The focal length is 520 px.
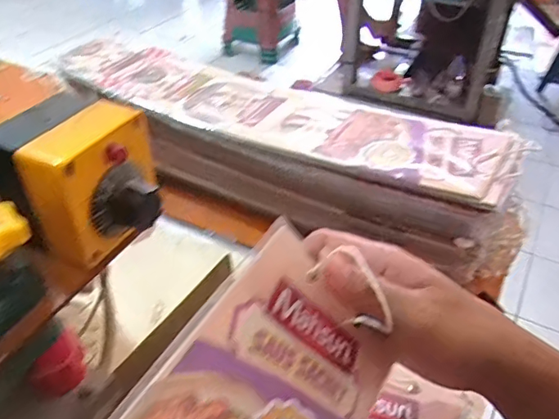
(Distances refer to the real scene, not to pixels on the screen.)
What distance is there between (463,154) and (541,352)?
23.3cm

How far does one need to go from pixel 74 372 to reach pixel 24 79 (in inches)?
31.55

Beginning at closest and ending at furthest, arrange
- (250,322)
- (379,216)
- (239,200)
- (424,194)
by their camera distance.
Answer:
(250,322)
(424,194)
(379,216)
(239,200)

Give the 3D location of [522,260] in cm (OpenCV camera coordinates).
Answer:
(82.8, 17.4, 178.5)

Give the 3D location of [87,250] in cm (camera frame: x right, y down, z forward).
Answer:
(-11.3, 2.4, 30.8)

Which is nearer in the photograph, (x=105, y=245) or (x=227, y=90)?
(x=105, y=245)

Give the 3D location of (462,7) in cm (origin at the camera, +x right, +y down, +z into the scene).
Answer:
(88.4, -97.2, 252.7)

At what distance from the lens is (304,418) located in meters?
0.303

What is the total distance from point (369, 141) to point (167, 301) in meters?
0.264

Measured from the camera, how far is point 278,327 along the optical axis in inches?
12.32

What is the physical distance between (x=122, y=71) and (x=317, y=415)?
518 mm

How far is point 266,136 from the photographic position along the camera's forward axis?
1.846 ft

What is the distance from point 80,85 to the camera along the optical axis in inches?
26.45

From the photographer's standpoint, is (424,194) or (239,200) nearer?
(424,194)

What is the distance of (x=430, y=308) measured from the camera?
0.982 feet

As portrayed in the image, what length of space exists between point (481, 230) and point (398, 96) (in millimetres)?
2506

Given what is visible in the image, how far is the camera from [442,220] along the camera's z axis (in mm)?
477

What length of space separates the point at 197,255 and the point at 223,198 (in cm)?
9.4

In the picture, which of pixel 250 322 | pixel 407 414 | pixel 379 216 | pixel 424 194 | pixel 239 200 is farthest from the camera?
pixel 239 200

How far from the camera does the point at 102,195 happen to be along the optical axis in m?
0.302

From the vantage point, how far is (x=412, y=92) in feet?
8.726

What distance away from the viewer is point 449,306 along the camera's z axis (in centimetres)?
29.9
